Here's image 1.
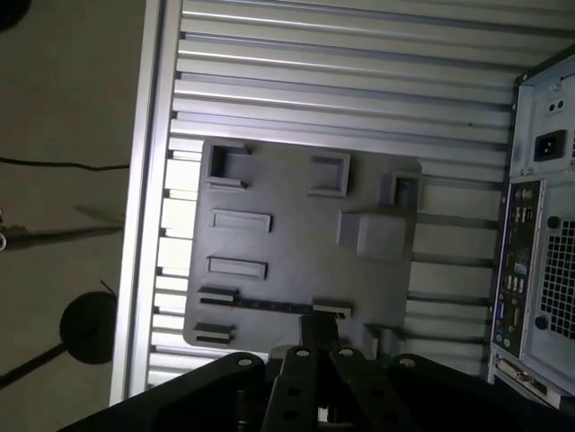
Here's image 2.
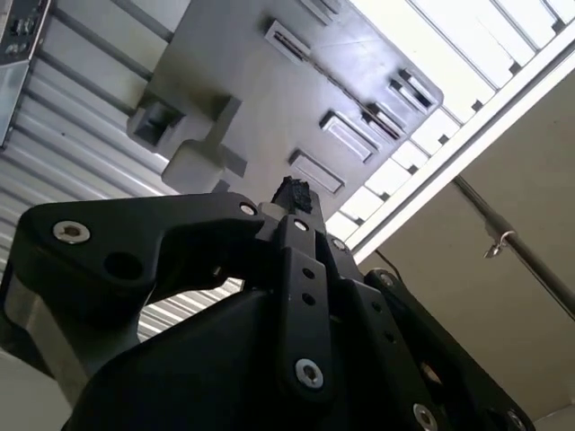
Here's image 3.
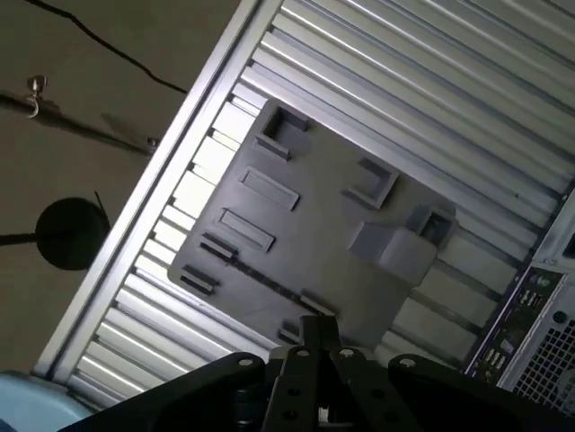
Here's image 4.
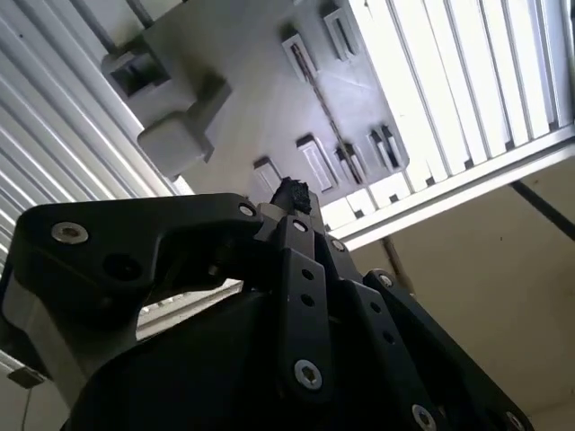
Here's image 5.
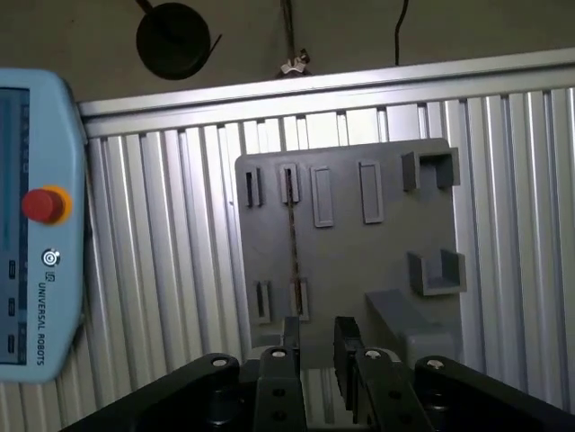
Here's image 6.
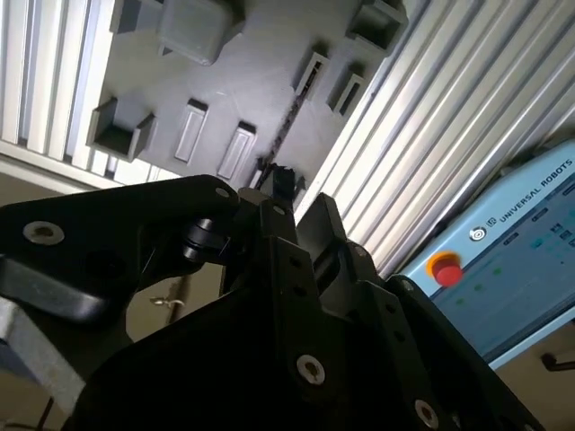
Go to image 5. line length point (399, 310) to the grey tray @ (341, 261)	8.1 centimetres
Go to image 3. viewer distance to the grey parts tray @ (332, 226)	34.6 centimetres
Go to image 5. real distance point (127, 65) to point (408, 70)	109.5 centimetres
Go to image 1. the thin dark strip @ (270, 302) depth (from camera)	34.9 centimetres
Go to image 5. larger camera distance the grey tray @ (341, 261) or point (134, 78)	point (134, 78)
